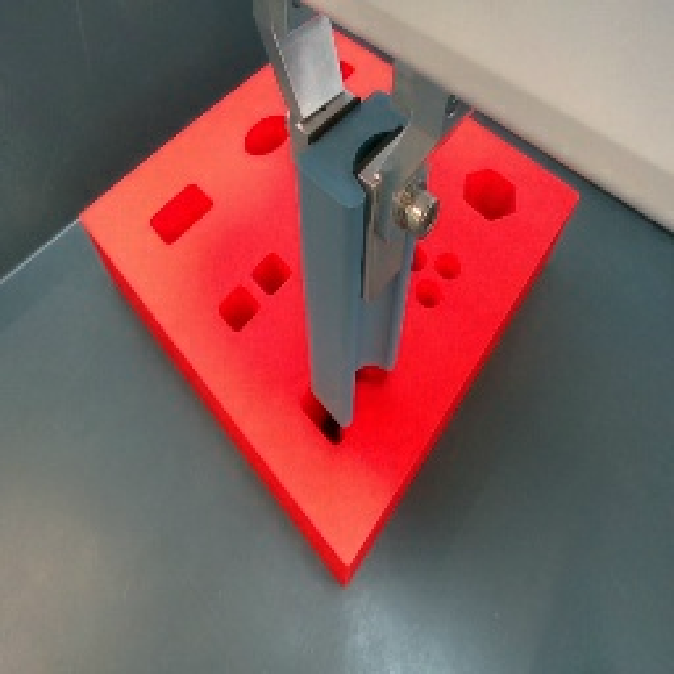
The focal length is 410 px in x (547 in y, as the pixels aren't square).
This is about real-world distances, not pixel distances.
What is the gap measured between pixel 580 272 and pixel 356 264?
0.801ft

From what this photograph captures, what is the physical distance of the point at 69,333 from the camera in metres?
0.280

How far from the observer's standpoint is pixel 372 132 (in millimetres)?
128

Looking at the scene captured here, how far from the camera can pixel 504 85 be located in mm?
65

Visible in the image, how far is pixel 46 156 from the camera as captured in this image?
295mm

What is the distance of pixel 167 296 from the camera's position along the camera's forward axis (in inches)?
9.07

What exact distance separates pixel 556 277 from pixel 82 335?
1.106 feet

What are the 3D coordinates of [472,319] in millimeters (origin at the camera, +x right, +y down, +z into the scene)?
(78, -7, 224)

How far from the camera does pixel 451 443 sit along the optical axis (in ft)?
0.810

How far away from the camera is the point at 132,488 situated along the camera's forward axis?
0.775 feet

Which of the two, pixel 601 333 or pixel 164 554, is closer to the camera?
pixel 164 554

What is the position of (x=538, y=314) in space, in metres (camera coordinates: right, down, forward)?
(0.146, -0.012, 0.285)

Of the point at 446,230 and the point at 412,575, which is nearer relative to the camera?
the point at 412,575

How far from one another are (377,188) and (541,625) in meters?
0.193

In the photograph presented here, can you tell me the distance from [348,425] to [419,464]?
2.30 inches

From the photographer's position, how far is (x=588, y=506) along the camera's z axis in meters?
0.231

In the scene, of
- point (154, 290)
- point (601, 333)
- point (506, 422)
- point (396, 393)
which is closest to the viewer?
point (396, 393)

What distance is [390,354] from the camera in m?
0.194

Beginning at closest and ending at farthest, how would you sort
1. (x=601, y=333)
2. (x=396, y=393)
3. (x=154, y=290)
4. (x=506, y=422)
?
(x=396, y=393) < (x=154, y=290) < (x=506, y=422) < (x=601, y=333)

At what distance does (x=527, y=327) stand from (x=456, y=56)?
243 mm

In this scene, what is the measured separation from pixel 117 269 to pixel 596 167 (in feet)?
0.818

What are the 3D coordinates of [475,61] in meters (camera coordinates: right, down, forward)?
(0.024, -0.034, 0.067)
